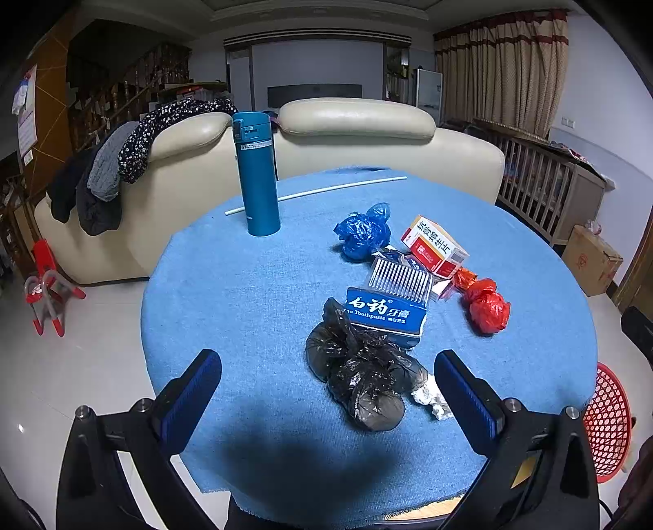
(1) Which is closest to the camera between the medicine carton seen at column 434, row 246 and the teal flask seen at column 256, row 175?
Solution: the medicine carton
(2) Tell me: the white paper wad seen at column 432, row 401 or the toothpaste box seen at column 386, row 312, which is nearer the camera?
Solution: the white paper wad
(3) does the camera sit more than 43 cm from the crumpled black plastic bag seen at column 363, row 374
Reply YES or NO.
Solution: NO
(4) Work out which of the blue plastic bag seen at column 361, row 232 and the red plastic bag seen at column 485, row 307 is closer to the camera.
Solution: the red plastic bag
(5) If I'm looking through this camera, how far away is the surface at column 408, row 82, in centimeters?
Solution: 342.5 cm
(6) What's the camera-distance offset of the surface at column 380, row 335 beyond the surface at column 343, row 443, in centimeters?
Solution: 4.2 cm
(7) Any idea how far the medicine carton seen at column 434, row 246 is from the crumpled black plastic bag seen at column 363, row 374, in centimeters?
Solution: 20.0 cm
